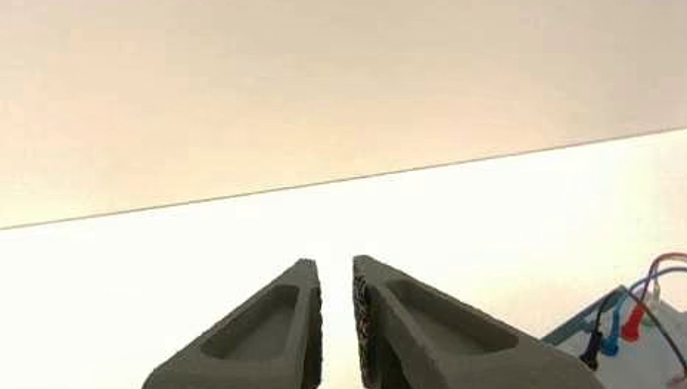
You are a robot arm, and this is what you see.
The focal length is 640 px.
Q1. Depth estimate for the surface at (590, 22), please.
A1. Roughly 27.2 in.

Q2. I'm wondering how far the surface at (590, 22) is from the surface at (236, 270).
A2. Roughly 17.7 in.

Q3. closer to camera: the surface at (351, 93) or the surface at (34, 313)?
A3. The surface at (34, 313).

Q4. What is the distance between the surface at (34, 313) and the surface at (235, 72), measured point to point?
A4. Roughly 11.4 in.

Q5. How far back from the lens is the surface at (183, 31)?
A5. Roughly 22.3 in.

